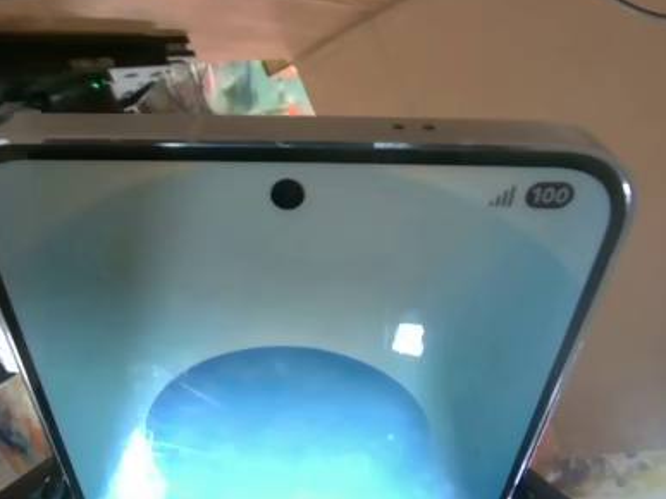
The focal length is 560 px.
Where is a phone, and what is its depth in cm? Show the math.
Location: (295, 288)
Edges: (18, 356), (572, 356)
Span in pixels = 572 - 18 = 554 px
True span ≈ 7.1 cm
Depth = focal length * true span / span in pixels = 560 * 7.1 / 554 = 7.2 cm
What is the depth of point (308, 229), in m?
0.061
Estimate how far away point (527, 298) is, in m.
0.065
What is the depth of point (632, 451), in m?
0.913
